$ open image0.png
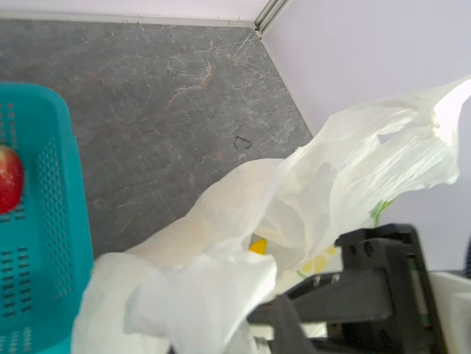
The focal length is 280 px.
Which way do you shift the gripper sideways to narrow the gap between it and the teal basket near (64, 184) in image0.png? left
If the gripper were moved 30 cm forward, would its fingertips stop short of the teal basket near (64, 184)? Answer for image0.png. no
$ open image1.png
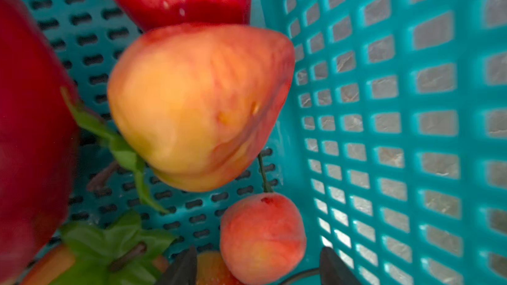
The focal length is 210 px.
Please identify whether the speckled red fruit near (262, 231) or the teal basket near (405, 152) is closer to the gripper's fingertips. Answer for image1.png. the speckled red fruit
